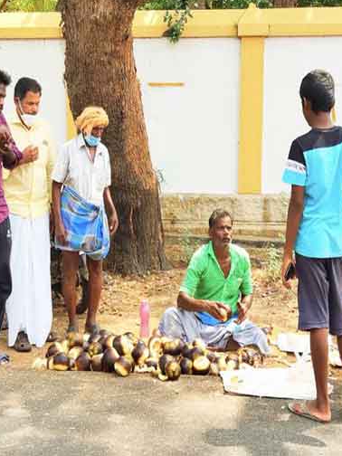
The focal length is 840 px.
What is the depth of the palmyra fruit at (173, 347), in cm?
541.8
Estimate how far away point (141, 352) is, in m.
5.238
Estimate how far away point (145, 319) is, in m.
6.199
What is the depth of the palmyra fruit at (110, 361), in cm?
520.3
